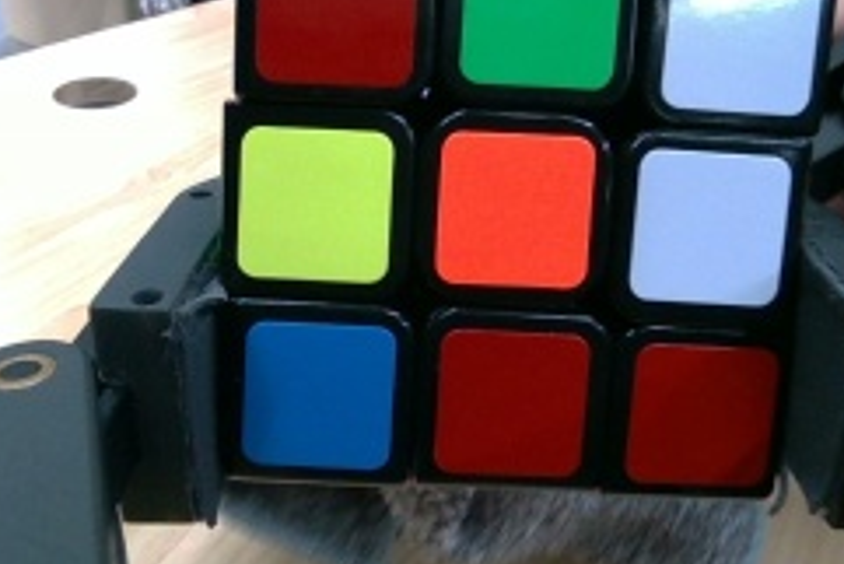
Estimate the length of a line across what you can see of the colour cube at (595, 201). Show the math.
Real size: about 6.2 cm
Endpoints: (225, 185), (796, 211)
Apparent size = sqrt((796 - 225)^2 + (211 - 185)^2) = 572 px
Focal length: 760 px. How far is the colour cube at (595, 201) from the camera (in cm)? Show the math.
Distance = focal length * real size / apparent size = 760 * 6.2 / 572 = 8.2 cm
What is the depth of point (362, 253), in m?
0.083
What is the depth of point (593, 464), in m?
0.085
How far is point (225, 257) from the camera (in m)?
0.084
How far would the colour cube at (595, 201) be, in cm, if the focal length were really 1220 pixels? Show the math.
Distance = focal length * real size / apparent size = 1220 * 6.2 / 572 = 13.2 cm
